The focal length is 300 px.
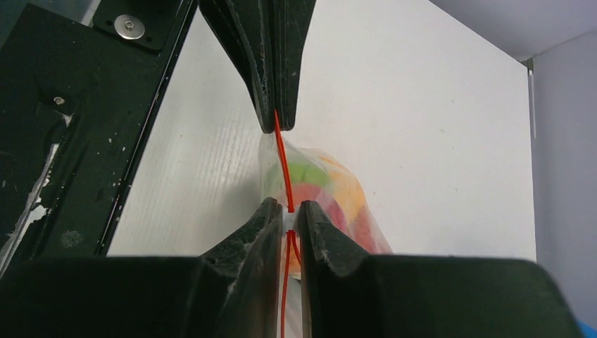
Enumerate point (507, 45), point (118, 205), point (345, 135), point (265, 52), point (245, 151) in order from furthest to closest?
point (507, 45) → point (345, 135) → point (245, 151) → point (118, 205) → point (265, 52)

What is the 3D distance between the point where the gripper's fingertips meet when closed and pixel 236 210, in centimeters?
21.0

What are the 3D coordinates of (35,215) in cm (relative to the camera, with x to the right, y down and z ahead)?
(-23.2, 4.3, 26.7)

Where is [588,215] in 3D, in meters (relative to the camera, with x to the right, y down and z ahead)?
(0.555, 0.091, 0.570)

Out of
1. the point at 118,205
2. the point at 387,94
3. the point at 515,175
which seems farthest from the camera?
the point at 515,175

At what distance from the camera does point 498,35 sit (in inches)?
26.92

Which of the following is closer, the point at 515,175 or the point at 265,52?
the point at 265,52

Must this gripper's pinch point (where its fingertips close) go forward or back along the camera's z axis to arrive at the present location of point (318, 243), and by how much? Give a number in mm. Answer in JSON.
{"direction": "back", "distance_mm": 62}

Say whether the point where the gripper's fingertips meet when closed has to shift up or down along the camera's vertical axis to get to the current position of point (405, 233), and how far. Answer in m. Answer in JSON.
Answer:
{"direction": "down", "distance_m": 0.079}

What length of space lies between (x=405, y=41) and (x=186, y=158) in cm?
43.5

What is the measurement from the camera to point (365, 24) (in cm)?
50.2

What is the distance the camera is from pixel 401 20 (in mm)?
546

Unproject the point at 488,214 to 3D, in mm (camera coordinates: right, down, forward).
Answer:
(347, 84, 542)

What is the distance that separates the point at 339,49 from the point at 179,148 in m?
0.286

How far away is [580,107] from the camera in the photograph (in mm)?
631

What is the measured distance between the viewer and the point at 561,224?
0.601 metres

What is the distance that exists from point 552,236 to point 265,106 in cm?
72.2

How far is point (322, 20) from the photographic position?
0.463 metres

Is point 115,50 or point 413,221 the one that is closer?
point 115,50

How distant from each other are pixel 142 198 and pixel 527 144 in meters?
0.740

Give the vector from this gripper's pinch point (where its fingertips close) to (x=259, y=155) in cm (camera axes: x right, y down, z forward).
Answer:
(-4.1, -3.3, 21.3)

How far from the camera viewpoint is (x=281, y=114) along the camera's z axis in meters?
0.143

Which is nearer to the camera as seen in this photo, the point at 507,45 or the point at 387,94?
the point at 387,94

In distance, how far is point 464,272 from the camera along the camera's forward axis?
32mm

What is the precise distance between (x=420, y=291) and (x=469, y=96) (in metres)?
0.663

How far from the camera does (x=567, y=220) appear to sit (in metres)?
0.594

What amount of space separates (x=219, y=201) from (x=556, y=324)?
1.088ft
